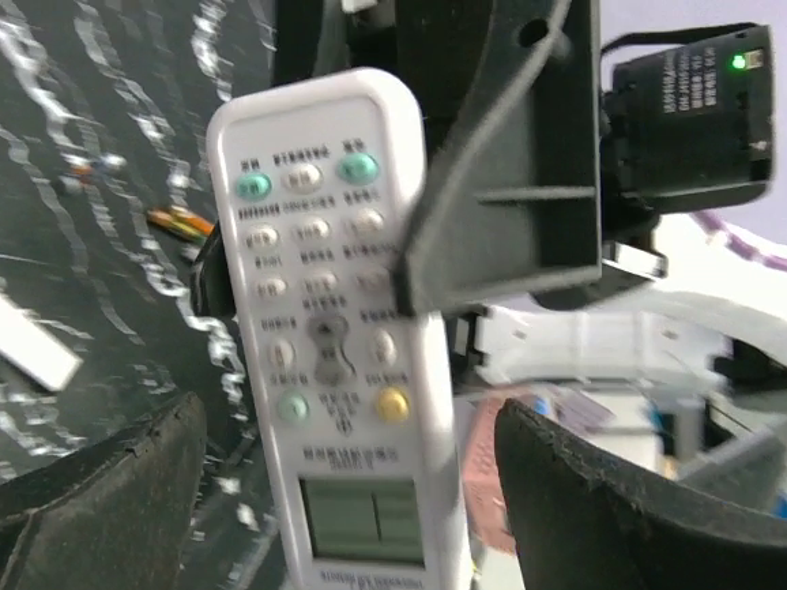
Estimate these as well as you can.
Horizontally, the black module seen at (x=686, y=150) is offset from the gripper to the right.
Distance from the fingertips to the remote control seen at (x=317, y=139): 64 mm.
In this image, the depth of the black module seen at (x=686, y=150) is roughly 216 mm.
